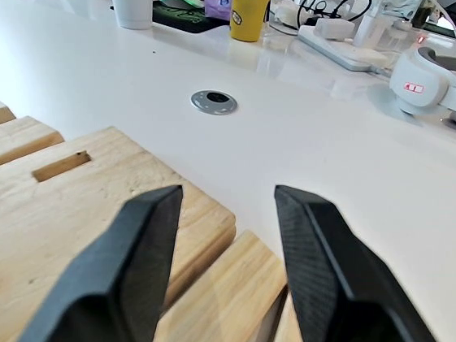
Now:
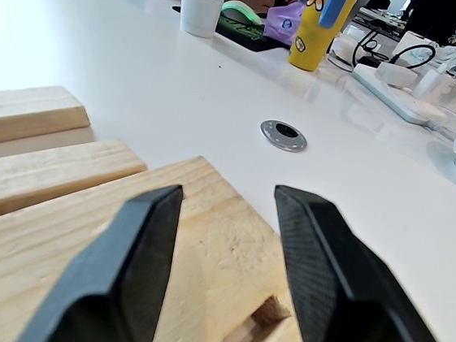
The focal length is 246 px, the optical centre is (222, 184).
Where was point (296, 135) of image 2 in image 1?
[227, 99]
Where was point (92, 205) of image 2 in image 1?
[3, 176]
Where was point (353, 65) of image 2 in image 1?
[298, 28]
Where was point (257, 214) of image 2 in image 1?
[162, 163]
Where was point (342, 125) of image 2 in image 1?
[278, 84]
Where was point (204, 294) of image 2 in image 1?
[100, 226]
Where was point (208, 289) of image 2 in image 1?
[104, 222]
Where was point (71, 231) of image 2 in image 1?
out of view
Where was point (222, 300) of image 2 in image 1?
hidden
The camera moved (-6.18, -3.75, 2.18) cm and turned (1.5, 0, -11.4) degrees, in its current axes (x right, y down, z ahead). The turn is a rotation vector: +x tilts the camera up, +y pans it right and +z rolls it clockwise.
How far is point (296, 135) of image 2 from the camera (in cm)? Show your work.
Same point in image 1: (227, 99)
Lens distortion: small
Corrected for the turn = (227, 99) rotated by (-1.5, 0, 11.4) degrees = (243, 109)
Shift in x = 243 - 296 = -53 px
Pixels from centre = 243 - 222 = 21 px
Depth = (focal length × move right - pixels from centre × move ahead) / shift = (246 × (-6.18) - 21 × 2.18) / (-53) = (-1520.28 - 45.78) / (-53) = -1566.06 / (-53) = 29.5 cm
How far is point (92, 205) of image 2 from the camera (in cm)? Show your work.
Same point in image 1: (3, 176)
Lens distortion: small
Corrected for the turn = (3, 176) rotated by (-1.5, 0, 11.4) degrees = (9, 139)
Shift in x = 9 - 92 = -83 px
Pixels from centre = 9 - 222 = -213 px
Depth = (focal length × move right - pixels from centre × move ahead) / shift = (246 × (-6.18) - (-213) × 2.18) / (-83) = (-1520.28 - (-464.34)) / (-83) = -1055.94 / (-83) = 12.7 cm
